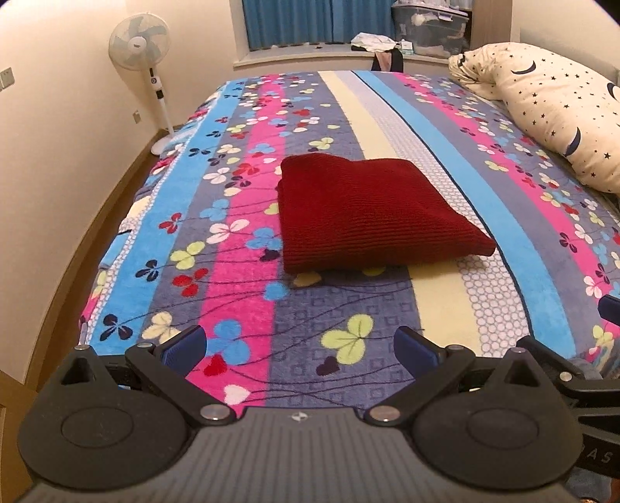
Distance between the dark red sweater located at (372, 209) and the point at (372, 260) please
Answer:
7.6 cm
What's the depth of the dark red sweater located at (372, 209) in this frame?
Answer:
41.8 cm
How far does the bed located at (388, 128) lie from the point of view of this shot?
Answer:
82.6 cm
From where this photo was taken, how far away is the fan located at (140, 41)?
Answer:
121.6 cm
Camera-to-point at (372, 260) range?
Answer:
41.9 cm
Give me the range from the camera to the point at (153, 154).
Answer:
190.7 cm
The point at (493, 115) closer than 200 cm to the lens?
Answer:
yes
